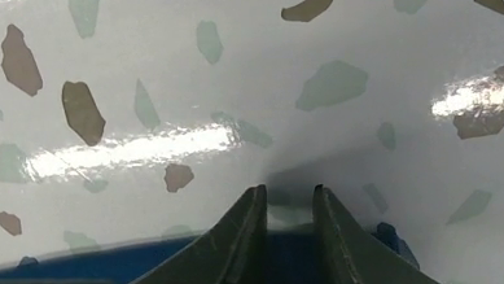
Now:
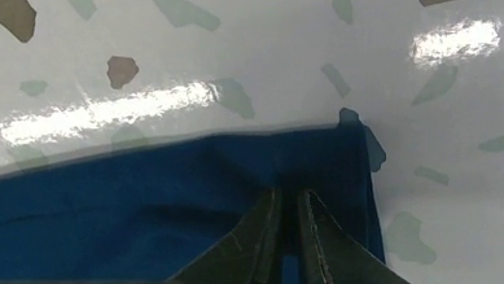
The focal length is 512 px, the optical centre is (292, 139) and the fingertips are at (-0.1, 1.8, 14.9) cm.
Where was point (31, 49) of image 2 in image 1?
[97, 152]
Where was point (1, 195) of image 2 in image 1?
[51, 273]
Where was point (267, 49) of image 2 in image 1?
[314, 167]
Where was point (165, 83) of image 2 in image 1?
[217, 190]
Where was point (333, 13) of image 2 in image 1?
[377, 140]
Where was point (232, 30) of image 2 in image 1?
[284, 148]
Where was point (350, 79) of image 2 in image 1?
[389, 198]
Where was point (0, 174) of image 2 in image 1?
[54, 257]
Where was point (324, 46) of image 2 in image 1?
[367, 168]
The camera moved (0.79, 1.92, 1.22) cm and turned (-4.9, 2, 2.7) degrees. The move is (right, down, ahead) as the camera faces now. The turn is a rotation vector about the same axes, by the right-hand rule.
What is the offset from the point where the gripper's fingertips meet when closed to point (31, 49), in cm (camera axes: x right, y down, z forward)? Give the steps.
Match in image 1: (97, 152)
Lens distortion: small
Corrected for the turn = (97, 152) rotated by (4.9, -2, -2.7) degrees = (76, 118)
Parallax in y = 118 - 49 = 69 px
Pixels from centre = 118 - 139 = -21 px
Depth = (focal length * move down - pixels from centre * move ahead) / parallax = (512 * 1.92 - (-21) * 1.22) / 69 = (983.04 - (-25.62)) / 69 = 1008.66 / 69 = 14.6 cm
Right of the camera = (x - centre x) * depth / focal length = (31 - 292) * 14.6 / 512 = -7.4 cm
Down from the camera = (y - centre y) * depth / focal length = (49 - 139) * 14.6 / 512 = -2.6 cm
Offset = (right, down, depth) - fingertips = (-7.4, -2.6, 14.6) - (-0.1, 1.8, 14.9) = (-7.3, -4.4, -0.3) cm
Between the fingers? no
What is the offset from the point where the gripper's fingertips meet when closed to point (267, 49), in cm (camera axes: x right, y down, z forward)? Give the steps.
Match in image 1: (314, 167)
Lens distortion: small
Corrected for the turn = (314, 167) rotated by (4.9, -2, -2.7) degrees = (296, 123)
Parallax in y = 123 - 49 = 74 px
Pixels from centre = 123 - 139 = -16 px
Depth = (focal length * move down - pixels from centre * move ahead) / parallax = (512 * 1.92 - (-16) * 1.22) / 74 = (983.04 - (-19.52)) / 74 = 1002.56 / 74 = 13.5 cm
Right of the camera = (x - centre x) * depth / focal length = (267 - 292) * 13.5 / 512 = -0.7 cm
Down from the camera = (y - centre y) * depth / focal length = (49 - 139) * 13.5 / 512 = -2.4 cm
Offset = (right, down, depth) - fingertips = (-0.7, -2.4, 13.5) - (-0.1, 1.8, 14.9) = (-0.6, -4.2, -1.4) cm
Between the fingers? no
